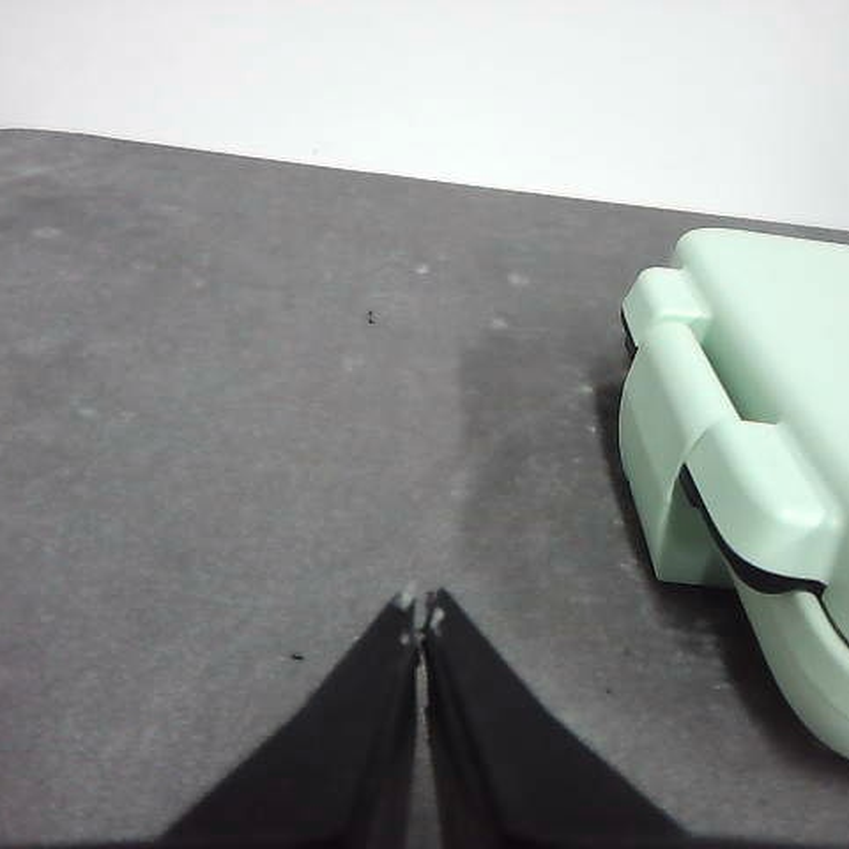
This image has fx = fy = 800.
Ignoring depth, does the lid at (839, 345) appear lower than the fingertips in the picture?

no

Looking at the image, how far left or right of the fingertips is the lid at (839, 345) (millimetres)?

148 millimetres right

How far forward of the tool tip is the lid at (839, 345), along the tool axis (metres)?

0.176 metres

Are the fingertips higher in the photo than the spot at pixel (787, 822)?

yes

